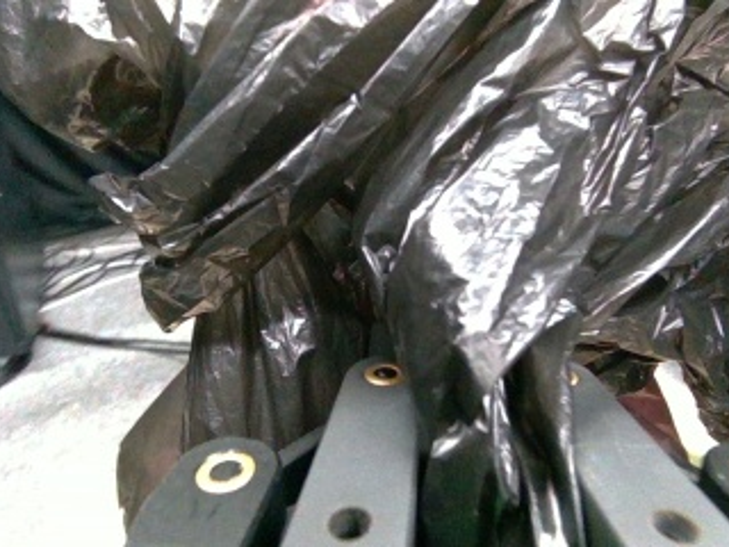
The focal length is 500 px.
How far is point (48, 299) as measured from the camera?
6.124ft

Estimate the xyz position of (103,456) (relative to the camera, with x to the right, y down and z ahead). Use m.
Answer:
(-0.657, 0.464, 1.295)

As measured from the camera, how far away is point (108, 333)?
171.4cm

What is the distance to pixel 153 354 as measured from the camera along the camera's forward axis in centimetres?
163.5

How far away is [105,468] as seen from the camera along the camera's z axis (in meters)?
1.265

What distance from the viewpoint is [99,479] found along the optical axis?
4.069 ft

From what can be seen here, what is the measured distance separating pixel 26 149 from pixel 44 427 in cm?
106.8

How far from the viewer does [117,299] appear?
1885 mm

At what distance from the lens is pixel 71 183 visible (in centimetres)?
200.7

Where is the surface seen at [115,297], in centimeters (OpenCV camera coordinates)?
(-91.8, 8.8, 189.4)

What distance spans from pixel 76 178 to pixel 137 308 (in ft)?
2.000

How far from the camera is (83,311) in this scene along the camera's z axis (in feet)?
5.953

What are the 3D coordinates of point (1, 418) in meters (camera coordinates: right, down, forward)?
(-0.974, 0.390, 1.398)

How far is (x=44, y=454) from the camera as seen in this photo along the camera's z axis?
129.7 centimetres
